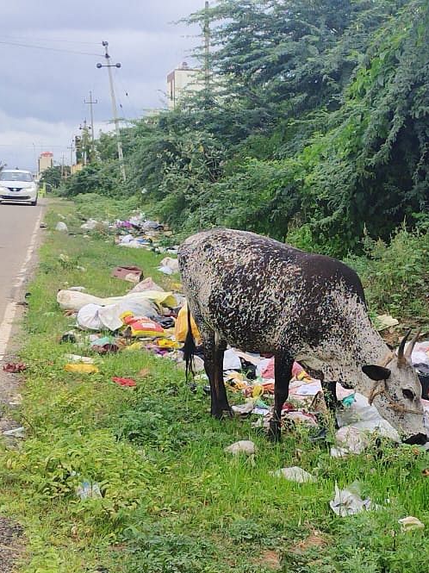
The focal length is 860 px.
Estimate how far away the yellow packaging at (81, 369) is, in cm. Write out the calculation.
Opposite edges: (64, 367), (98, 369)
Real size ≈ 31.1 cm
Size in the image = sqrt((98 - 64)^2 + (369 - 367)^2) = 34 px
Distance from the camera = focal length * real size / size in the image = 860 * 31.1 / 34 = 786.6 cm
